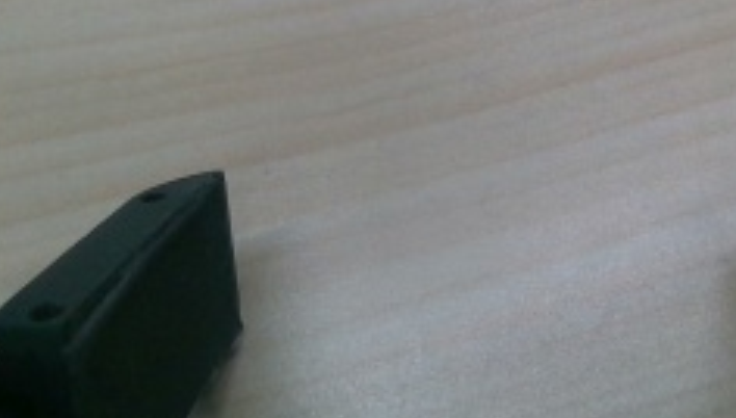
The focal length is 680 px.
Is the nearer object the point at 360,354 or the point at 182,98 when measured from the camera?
the point at 360,354

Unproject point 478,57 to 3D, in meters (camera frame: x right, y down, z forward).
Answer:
(0.020, -0.028, 0.121)

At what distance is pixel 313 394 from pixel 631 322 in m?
0.047

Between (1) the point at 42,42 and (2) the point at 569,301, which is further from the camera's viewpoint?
(1) the point at 42,42

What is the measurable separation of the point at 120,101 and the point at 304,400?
63 millimetres

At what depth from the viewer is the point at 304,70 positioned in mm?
123

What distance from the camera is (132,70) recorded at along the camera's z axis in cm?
12.7

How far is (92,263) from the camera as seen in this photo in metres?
0.071

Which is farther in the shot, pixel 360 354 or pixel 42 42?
pixel 42 42

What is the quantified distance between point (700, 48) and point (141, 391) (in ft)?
0.348

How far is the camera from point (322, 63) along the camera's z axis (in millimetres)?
123

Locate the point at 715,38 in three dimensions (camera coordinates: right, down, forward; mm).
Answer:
(65, -32, 118)

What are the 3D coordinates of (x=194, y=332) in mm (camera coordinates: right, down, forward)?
(-20, 14, 82)

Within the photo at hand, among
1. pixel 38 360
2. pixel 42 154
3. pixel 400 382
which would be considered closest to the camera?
pixel 38 360

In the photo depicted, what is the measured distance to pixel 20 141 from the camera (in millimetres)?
122

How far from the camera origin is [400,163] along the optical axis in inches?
4.45

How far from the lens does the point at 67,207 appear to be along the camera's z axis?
4.56 inches

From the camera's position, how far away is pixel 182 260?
7.9 centimetres

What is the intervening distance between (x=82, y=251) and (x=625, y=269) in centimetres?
7.4

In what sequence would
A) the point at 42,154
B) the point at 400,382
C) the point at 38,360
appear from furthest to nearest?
the point at 42,154 → the point at 400,382 → the point at 38,360

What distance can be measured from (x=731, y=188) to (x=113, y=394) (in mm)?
93

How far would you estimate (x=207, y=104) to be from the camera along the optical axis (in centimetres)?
12.2
